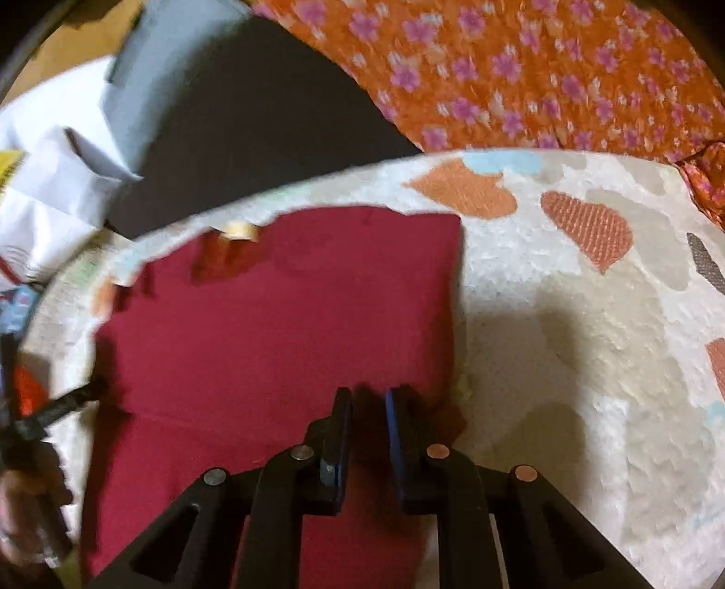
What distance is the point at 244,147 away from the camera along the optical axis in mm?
313

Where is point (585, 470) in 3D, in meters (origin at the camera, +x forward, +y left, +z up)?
(0.091, -0.115, -0.086)

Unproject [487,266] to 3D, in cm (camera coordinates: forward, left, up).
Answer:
(17.8, -8.3, 2.0)

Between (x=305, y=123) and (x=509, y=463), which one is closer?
(x=509, y=463)

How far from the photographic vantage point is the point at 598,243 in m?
0.164

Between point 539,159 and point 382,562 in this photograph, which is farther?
point 539,159

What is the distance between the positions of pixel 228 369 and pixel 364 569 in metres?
0.136

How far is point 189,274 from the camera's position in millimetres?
255

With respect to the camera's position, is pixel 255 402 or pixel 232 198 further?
pixel 232 198

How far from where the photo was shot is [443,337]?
0.136 metres

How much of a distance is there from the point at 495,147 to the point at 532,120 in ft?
0.203

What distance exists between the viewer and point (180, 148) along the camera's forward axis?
31.7cm

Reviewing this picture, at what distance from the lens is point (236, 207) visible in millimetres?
341

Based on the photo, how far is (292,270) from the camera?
19.1 centimetres

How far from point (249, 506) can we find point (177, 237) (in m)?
0.395

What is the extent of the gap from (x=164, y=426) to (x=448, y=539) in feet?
0.671

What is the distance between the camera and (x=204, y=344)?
178mm

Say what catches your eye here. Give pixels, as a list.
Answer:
- orange flower cloth (524,74)
